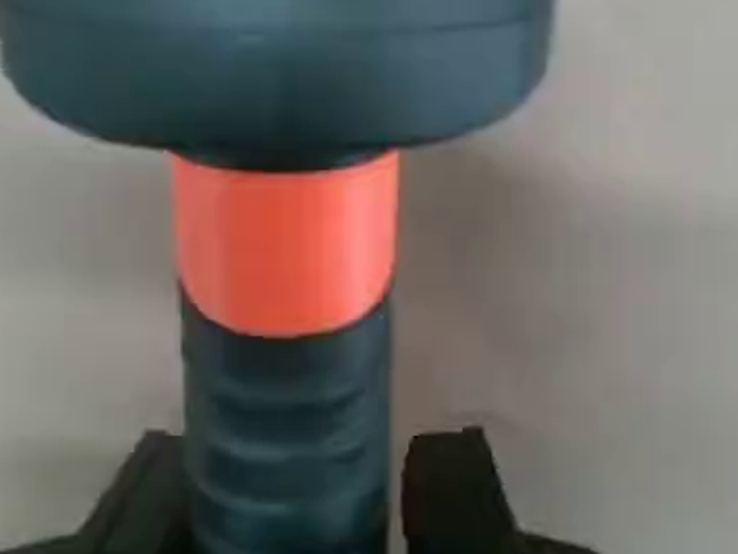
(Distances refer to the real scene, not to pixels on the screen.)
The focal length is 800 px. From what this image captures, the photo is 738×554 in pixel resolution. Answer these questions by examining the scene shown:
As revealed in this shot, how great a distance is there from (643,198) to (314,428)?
110mm

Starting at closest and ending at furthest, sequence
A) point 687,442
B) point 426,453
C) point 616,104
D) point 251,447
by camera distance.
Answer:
point 251,447 → point 426,453 → point 616,104 → point 687,442

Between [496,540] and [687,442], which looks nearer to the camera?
[496,540]

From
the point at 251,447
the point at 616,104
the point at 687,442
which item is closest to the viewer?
the point at 251,447

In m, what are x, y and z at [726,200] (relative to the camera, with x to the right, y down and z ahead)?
(0.080, -0.017, 0.179)

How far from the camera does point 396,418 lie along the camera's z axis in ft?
0.618

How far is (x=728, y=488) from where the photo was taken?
0.645 ft

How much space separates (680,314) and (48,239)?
14.3cm

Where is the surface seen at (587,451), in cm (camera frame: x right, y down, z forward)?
(5.2, 4.1, 19.3)

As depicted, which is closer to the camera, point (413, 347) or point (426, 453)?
point (426, 453)

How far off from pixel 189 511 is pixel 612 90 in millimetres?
121

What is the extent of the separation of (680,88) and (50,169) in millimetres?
138

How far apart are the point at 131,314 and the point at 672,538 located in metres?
0.140

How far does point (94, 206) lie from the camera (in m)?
0.174

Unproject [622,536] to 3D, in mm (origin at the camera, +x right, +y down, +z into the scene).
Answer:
(61, 62, 199)

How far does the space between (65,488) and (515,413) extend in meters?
0.106

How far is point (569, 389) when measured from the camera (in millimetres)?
189

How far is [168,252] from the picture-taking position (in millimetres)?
177

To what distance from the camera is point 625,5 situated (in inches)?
6.58

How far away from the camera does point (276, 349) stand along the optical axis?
95mm

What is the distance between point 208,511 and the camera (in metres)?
0.107

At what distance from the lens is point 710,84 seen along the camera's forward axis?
6.77 inches
